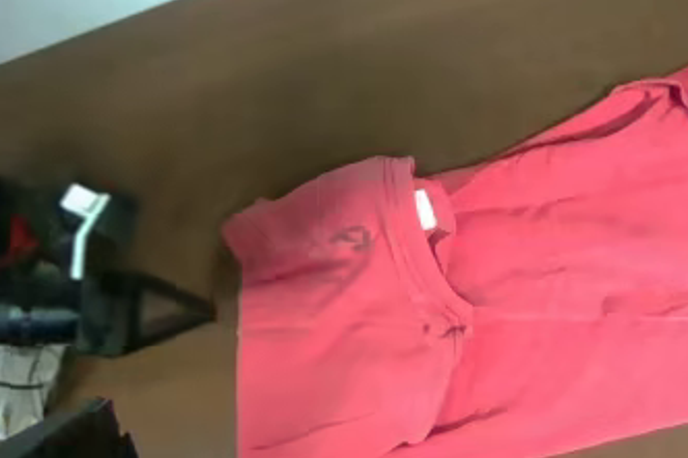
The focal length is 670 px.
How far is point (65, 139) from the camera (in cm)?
82.9
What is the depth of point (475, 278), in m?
0.556
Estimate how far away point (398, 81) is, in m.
0.667
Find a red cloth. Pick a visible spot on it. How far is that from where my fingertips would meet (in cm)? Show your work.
Where the fingertips would meet: pixel (433, 433), depth ≈ 9.5 cm
Red cloth: pixel (595, 316), depth ≈ 51.2 cm
Forward = object depth - fingertip depth = 51.2 - 9.5 = 41.7 cm
Right of the fingertips ≈ 12.2 cm
Down from the fingertips ≈ 6.4 cm
Straight-line distance = sqrt(forward^2 + right^2 + down^2) = sqrt(41.7^2 + 12.2^2 + 6.4^2) = 43.9 cm
